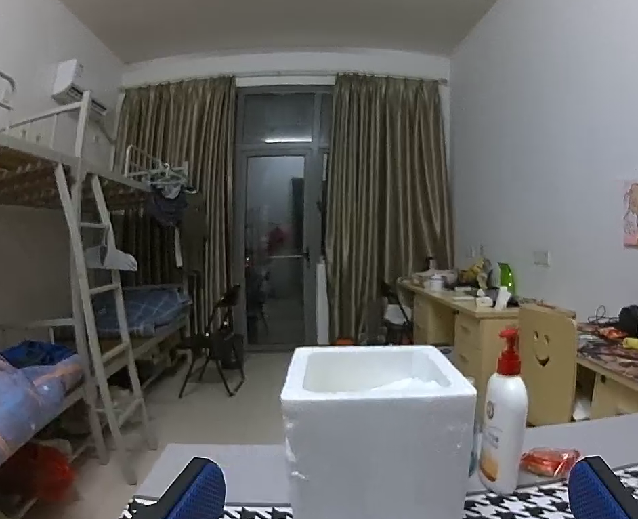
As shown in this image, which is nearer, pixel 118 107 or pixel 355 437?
pixel 355 437

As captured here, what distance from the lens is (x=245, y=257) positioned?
4.05 metres

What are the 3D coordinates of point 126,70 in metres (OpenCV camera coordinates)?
(-2.118, -2.082, 3.827)

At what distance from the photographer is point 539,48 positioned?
2.15 metres

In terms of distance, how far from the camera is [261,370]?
345.1cm

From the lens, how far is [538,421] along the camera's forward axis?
3.912 ft

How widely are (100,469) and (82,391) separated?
1.349 ft

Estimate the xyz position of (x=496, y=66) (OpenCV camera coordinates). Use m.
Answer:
(1.279, -1.567, 2.803)

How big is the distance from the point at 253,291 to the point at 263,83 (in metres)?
2.07

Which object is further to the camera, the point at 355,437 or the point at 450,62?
the point at 450,62

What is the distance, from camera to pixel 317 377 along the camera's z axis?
479 mm

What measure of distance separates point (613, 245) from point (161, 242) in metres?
3.60

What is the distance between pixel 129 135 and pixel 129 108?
30.2 centimetres

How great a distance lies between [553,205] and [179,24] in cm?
340.1

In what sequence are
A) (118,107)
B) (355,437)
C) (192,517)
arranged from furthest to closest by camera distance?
(118,107) → (355,437) → (192,517)

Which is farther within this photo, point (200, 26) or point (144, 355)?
point (200, 26)

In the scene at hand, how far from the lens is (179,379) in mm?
3203

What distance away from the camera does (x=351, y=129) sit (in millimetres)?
3876

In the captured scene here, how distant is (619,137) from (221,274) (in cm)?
333.1

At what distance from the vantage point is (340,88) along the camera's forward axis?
3.87m

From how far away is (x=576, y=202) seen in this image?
73.46 inches

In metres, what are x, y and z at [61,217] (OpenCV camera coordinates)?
(-2.147, -0.448, 2.995)

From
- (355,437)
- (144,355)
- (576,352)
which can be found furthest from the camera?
(144,355)
